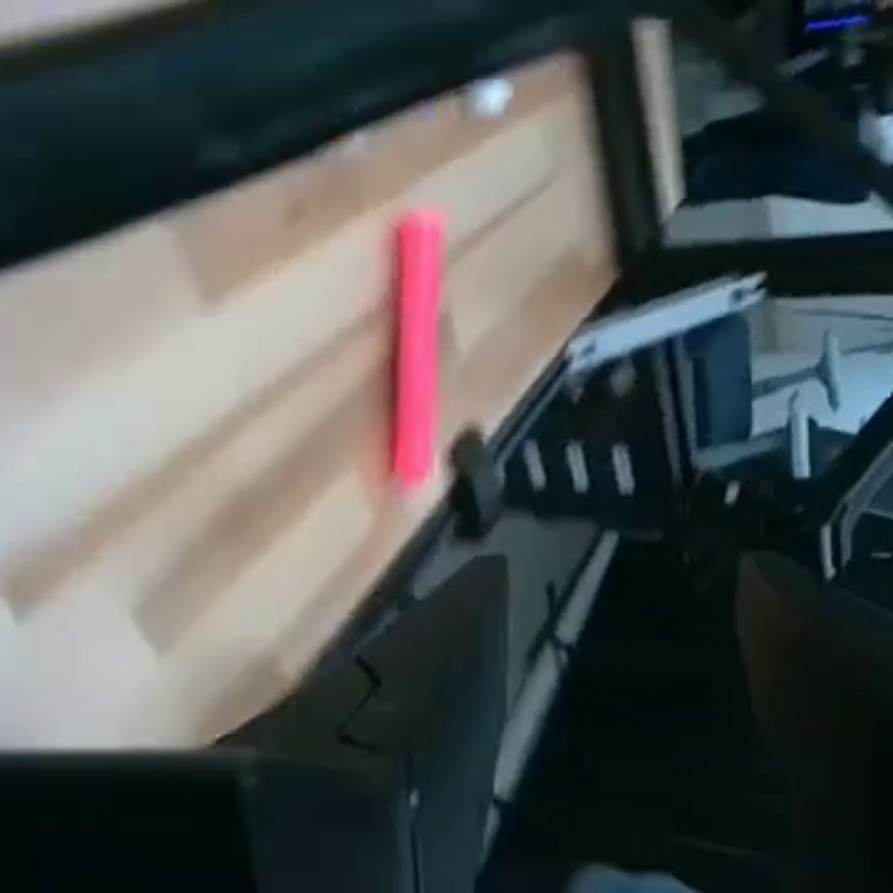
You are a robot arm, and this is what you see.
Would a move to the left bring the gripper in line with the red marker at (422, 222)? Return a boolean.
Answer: True
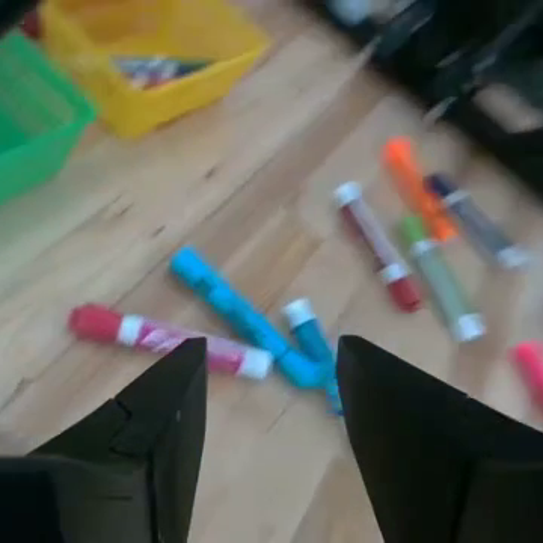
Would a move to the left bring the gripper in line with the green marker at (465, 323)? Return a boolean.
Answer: False
